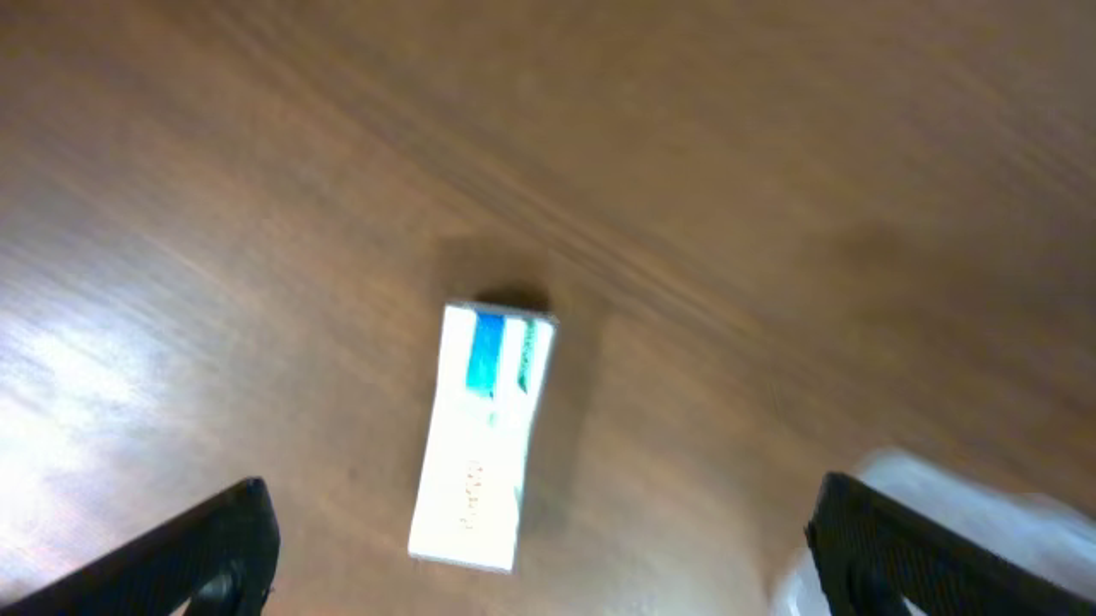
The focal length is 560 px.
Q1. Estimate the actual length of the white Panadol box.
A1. 122 mm

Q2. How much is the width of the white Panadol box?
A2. 44 mm

